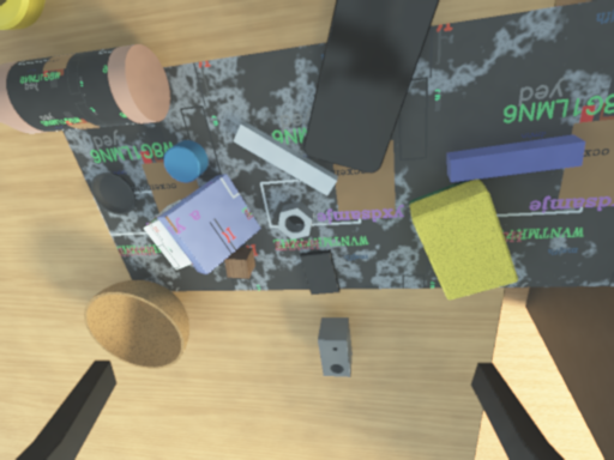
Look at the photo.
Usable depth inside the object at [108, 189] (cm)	0.6
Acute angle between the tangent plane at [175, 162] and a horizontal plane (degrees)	0
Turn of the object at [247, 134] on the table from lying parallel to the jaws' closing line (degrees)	27
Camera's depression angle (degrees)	59
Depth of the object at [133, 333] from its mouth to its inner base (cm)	5.5
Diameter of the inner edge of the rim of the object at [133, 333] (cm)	11.6
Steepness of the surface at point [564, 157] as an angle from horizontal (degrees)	0
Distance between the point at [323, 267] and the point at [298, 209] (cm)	7.9
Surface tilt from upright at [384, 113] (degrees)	90
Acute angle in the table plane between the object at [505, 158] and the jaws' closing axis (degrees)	13
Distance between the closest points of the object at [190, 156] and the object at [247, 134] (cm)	3.7
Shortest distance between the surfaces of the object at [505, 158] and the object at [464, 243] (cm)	0.5
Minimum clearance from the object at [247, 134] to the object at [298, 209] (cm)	2.5
